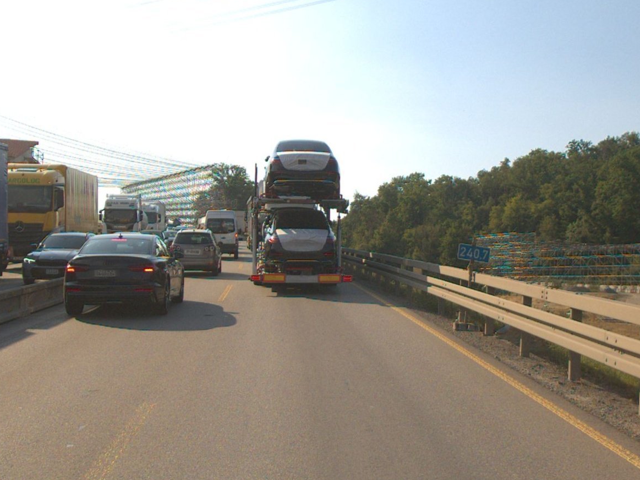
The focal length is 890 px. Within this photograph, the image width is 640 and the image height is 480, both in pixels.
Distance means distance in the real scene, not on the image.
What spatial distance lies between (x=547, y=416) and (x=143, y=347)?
600cm

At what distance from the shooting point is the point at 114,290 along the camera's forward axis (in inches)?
591

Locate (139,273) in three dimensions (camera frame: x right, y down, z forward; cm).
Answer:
(-306, 55, 1508)

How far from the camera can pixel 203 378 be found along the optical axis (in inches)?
364

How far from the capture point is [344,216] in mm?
25427

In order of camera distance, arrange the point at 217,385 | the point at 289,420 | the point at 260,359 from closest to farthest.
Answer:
the point at 289,420 < the point at 217,385 < the point at 260,359

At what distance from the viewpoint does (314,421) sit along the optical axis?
24.1 feet

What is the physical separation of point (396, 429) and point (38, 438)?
2.76 m

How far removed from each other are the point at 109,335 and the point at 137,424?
6330 millimetres

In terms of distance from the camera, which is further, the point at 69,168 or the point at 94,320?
the point at 69,168

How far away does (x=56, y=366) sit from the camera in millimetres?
10157

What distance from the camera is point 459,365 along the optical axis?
35.0 feet

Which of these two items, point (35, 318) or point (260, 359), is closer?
point (260, 359)

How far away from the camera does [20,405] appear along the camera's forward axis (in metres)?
7.81

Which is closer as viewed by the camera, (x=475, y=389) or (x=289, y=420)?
(x=289, y=420)

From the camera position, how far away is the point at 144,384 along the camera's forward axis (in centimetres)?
902

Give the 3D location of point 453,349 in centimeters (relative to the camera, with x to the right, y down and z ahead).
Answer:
(180, 140, 1198)

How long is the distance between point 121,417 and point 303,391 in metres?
2.06

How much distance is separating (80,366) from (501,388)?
15.5 feet

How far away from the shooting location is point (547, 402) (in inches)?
326

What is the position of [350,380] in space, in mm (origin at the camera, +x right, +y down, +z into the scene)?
(328, 1422, 9474)

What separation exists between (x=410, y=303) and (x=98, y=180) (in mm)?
26925

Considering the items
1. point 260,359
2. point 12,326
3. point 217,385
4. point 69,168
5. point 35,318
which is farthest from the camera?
point 69,168
